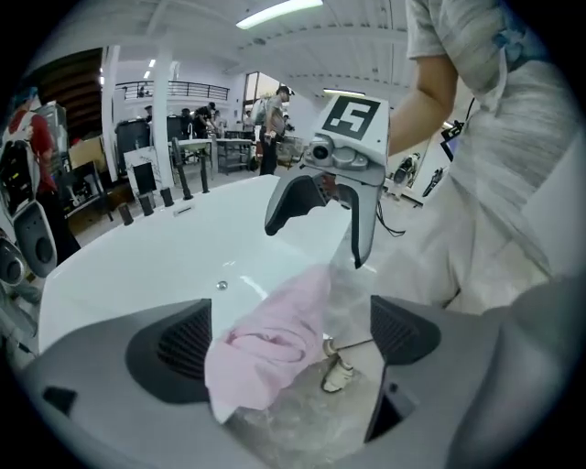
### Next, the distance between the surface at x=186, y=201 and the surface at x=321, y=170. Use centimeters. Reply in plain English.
The segment joining the surface at x=186, y=201 and the surface at x=321, y=170 has a length of 69.8 cm.

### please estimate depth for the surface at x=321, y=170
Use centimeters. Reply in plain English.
The camera sees the surface at x=321, y=170 at a depth of 17.8 cm.

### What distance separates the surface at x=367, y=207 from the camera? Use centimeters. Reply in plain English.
The surface at x=367, y=207 appears at a camera distance of 14.3 cm.

